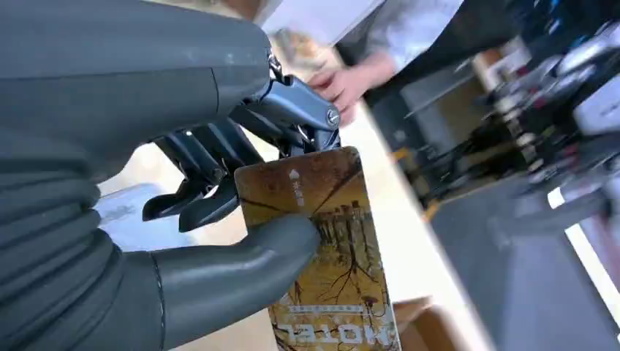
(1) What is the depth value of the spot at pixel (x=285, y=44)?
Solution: approximately 0.454 meters
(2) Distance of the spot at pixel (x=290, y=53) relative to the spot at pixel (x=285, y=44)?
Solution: approximately 0.014 meters
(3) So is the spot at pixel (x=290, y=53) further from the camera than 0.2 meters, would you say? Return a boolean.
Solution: true
